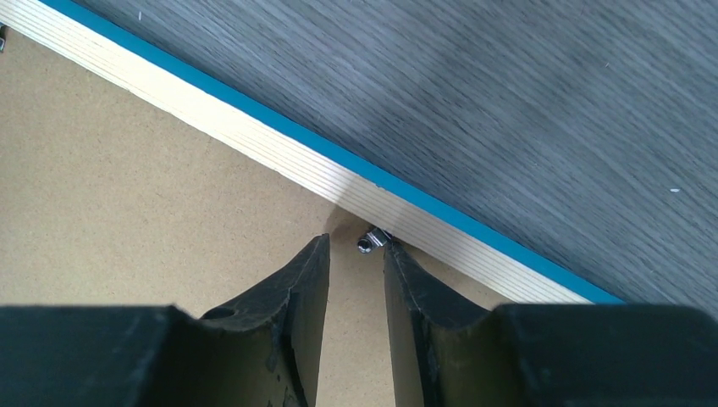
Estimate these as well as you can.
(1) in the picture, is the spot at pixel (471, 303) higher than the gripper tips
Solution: No.
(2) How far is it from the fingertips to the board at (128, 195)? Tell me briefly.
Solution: Distance from the fingertips to the board at (128, 195): 11.4 cm.
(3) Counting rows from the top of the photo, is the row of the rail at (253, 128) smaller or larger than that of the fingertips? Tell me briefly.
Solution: The row number is smaller for the rail at (253, 128).
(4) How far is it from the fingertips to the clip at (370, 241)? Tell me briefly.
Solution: Distance from the fingertips to the clip at (370, 241): 0.8 cm.
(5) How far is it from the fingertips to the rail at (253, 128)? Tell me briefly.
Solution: Distance from the fingertips to the rail at (253, 128): 6.0 cm.
